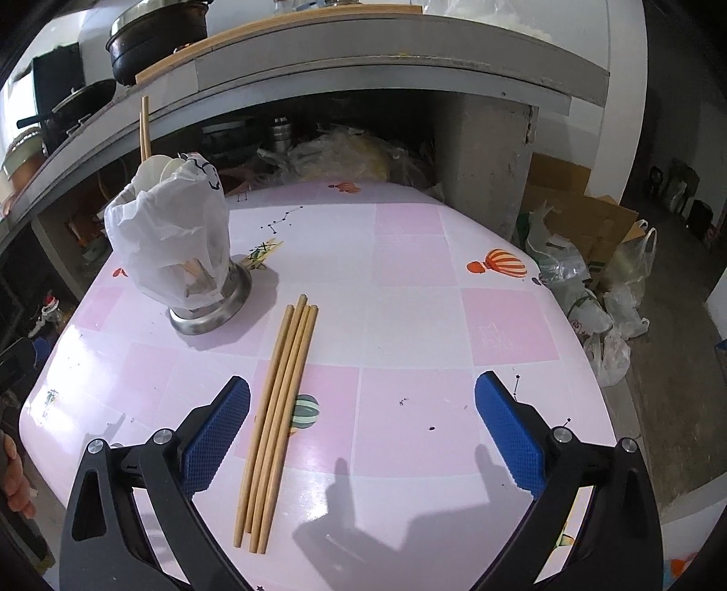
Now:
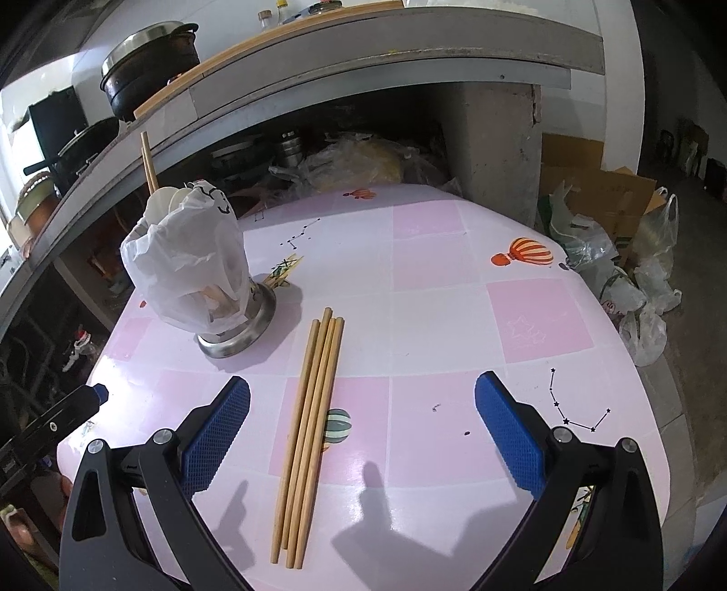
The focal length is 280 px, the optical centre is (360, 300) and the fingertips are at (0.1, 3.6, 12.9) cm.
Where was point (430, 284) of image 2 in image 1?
[405, 283]
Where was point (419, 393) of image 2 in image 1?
[388, 387]
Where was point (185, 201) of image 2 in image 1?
[178, 171]
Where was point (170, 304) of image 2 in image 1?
[149, 275]
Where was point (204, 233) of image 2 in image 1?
[193, 206]
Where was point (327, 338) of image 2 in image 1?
[300, 324]
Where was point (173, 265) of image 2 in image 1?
[158, 235]
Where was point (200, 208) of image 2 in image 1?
[192, 180]
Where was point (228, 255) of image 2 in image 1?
[212, 231]
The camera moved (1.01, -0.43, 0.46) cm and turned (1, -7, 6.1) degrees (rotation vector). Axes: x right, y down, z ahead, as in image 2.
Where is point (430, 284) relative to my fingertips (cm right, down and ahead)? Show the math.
In image 1: (405, 283)
Lens distortion: small
With the camera's turn undone = (405, 283) rotated by (-1, 7, -6.1) degrees = (439, 281)
Parallax in x = 439 - 430 = 9 px, too small to triangulate
Depth ≈ 29.4 cm
Right of the camera ≈ 7.5 cm
Down from the camera ≈ -1.7 cm
Offset = (right, down, depth) - fingertips = (7.5, -1.7, 29.4) - (0.1, 3.6, 12.9) = (7.4, -5.3, 16.5) cm
Between the fingers? no
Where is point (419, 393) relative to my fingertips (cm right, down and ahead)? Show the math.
In image 1: (388, 387)
Lens distortion: too large to triangulate
Depth ≈ 21.6 cm
Right of the camera ≈ 4.9 cm
Down from the camera ≈ 7.6 cm
Offset = (right, down, depth) - fingertips = (4.9, 7.6, 21.6) - (0.1, 3.6, 12.9) = (4.8, 4.0, 8.7) cm
Between the fingers? no
